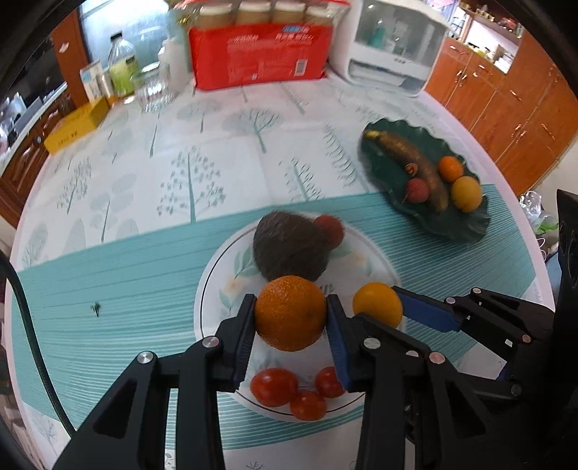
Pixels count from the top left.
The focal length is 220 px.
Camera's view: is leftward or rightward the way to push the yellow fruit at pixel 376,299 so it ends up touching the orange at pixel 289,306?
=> leftward
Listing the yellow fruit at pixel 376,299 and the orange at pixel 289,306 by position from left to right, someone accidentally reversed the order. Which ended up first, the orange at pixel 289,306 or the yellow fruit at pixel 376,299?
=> the yellow fruit
